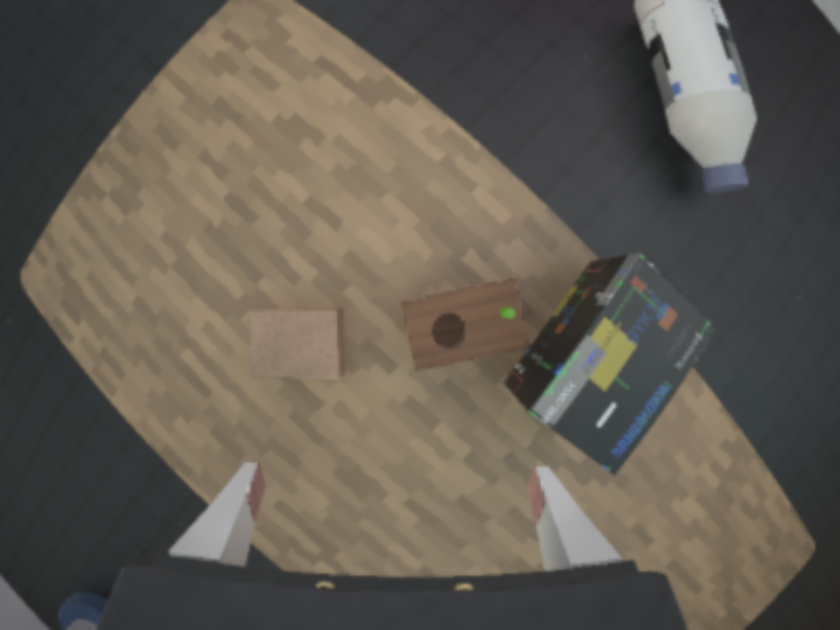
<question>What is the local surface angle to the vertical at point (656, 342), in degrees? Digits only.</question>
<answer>90</answer>
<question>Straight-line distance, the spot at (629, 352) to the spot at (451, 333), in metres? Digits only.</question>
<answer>0.10</answer>
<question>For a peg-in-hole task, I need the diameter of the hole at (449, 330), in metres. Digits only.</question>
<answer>0.02</answer>
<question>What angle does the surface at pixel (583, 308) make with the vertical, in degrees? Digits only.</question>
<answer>0</answer>
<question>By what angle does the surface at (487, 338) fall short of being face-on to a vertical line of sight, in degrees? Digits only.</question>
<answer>0</answer>
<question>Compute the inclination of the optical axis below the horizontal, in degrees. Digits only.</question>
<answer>87</answer>
